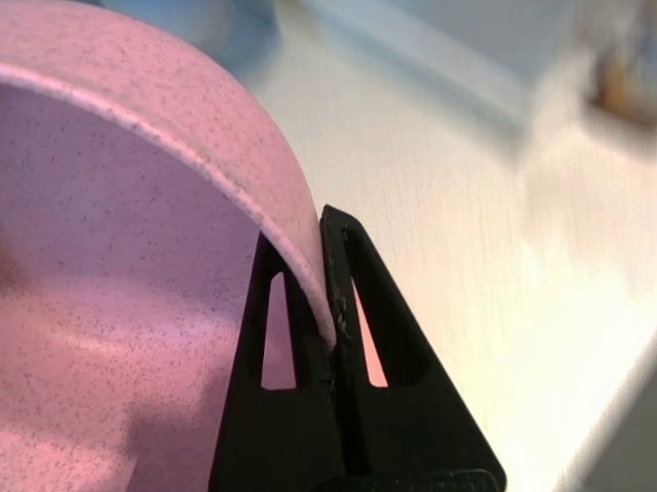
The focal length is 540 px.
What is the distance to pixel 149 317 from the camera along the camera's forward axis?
18.5 cm

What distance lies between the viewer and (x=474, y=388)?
340 mm

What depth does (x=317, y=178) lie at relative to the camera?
0.448 meters

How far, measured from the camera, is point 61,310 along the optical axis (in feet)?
0.585
